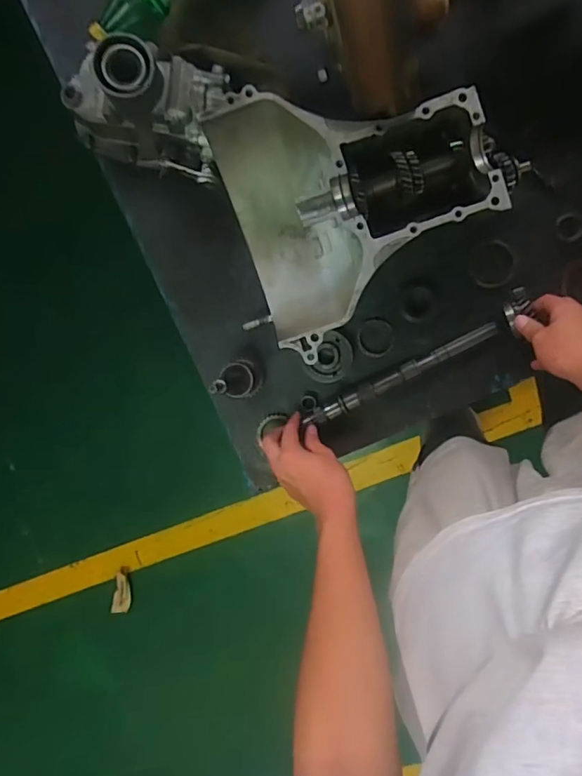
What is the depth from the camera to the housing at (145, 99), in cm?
62.3
